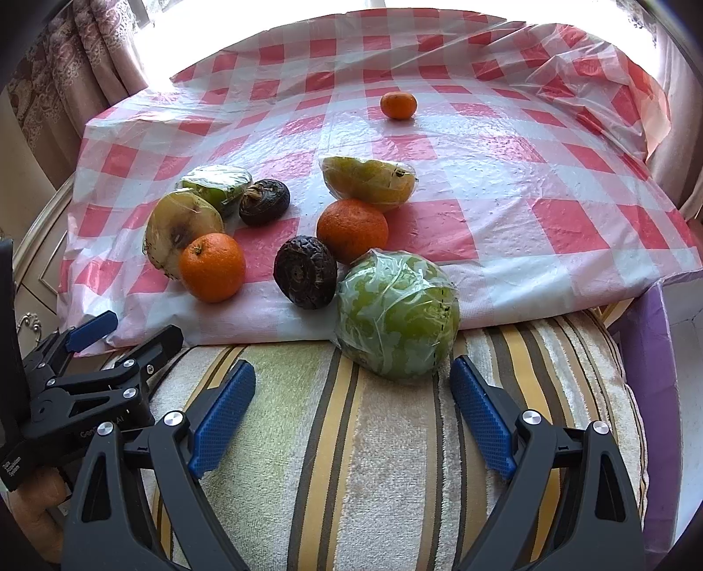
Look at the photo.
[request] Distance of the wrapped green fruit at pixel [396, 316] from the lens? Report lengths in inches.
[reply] It's roughly 4.0 in from the lens.
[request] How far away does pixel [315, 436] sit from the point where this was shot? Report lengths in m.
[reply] That's 0.099 m.
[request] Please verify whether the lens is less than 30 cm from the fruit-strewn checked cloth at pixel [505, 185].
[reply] Yes.
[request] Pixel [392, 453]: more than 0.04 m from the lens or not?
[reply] Yes.
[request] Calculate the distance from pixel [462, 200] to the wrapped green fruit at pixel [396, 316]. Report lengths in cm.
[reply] Best guess: 11.9 cm.
